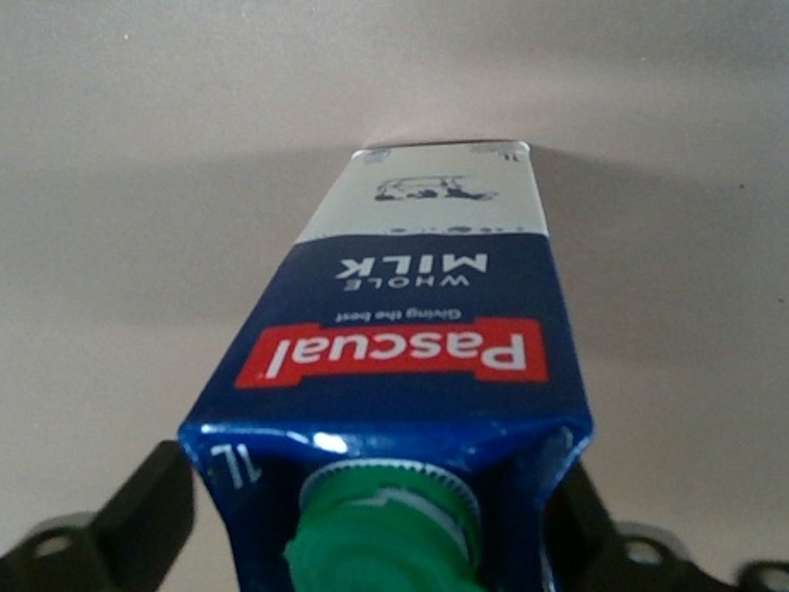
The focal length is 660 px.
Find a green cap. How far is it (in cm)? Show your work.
Position in the image: (382, 553)
Opposite edges: (287, 549), (479, 549)
Apparent span = 479 - 287 = 192 px
Actual span ≈ 3.1 cm
Depth = focal length * actual span / apparent span = 660 * 3.1 / 192 = 10.7 cm
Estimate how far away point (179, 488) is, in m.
0.146
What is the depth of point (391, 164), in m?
0.259
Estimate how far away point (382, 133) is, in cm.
28.2
